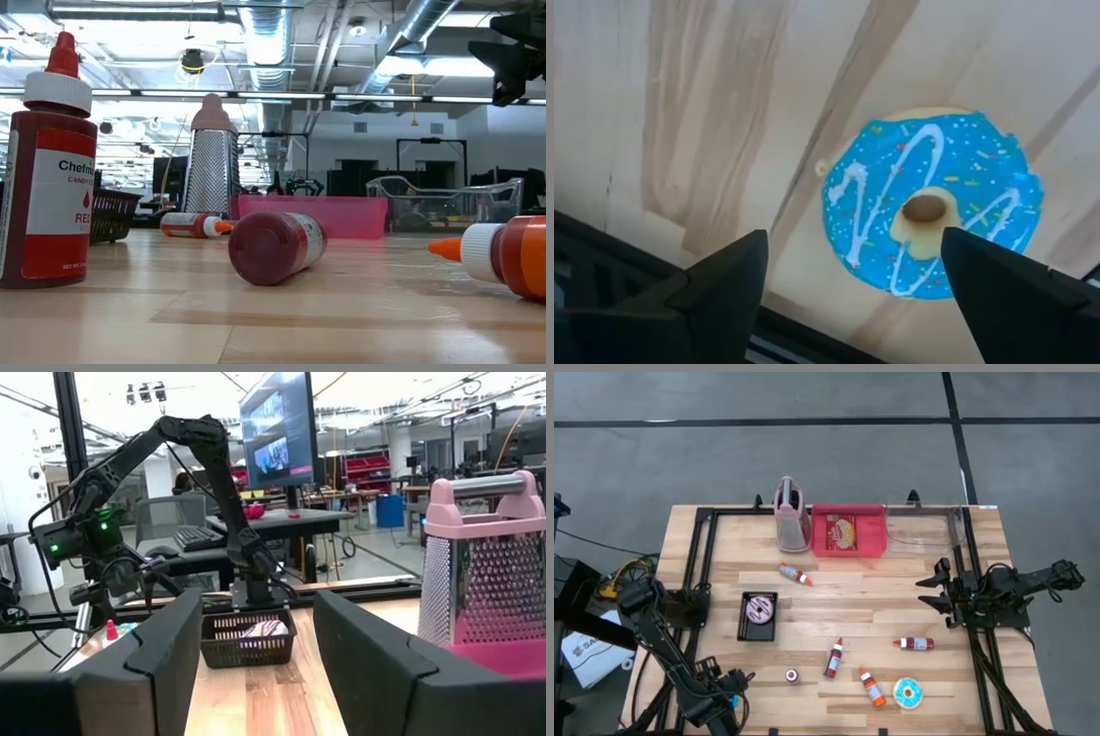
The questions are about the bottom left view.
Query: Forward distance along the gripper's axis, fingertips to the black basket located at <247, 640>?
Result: ~14 inches
